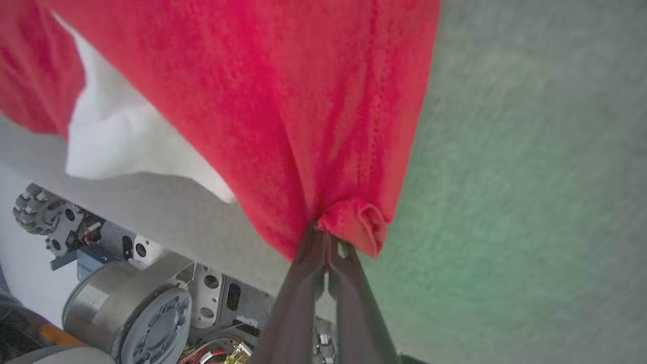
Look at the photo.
Input: Of the spot at (144, 294) and the spot at (185, 268), which has the smaller depth?
Output: spot at (144, 294)
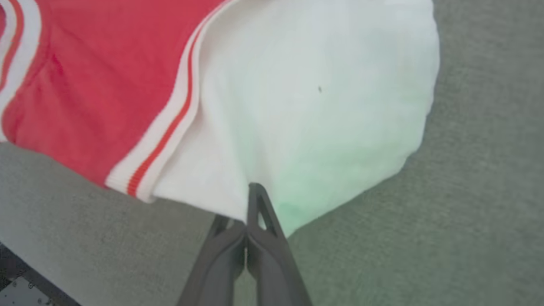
Input: Of the spot at (427, 137) and the spot at (70, 210), which has the smaller depth?
Output: spot at (427, 137)
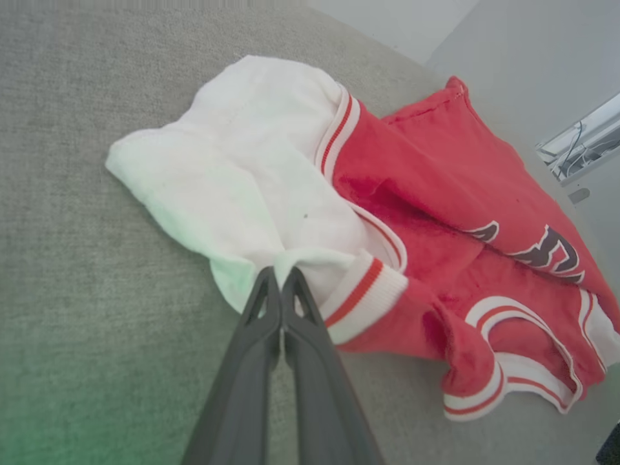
Input: Of the spot at (132, 326) and the spot at (120, 54), which has the smaller depth?
Output: spot at (132, 326)
